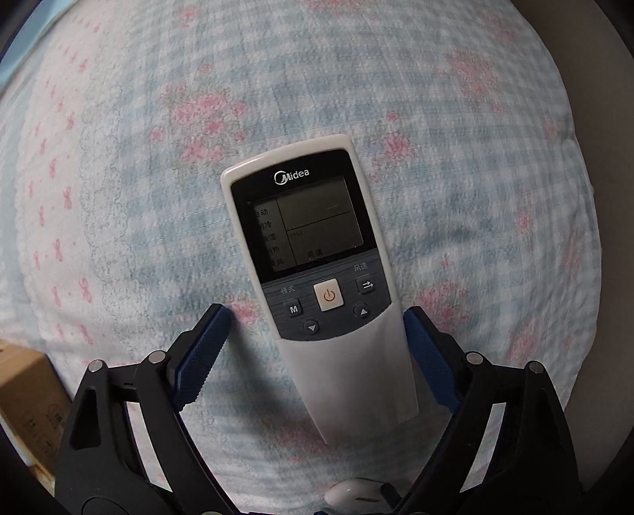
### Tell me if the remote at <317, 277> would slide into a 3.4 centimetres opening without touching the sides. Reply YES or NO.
NO

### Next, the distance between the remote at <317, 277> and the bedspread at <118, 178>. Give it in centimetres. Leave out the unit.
11.6

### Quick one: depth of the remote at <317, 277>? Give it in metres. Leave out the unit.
0.093

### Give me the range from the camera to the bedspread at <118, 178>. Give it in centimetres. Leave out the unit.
9.5

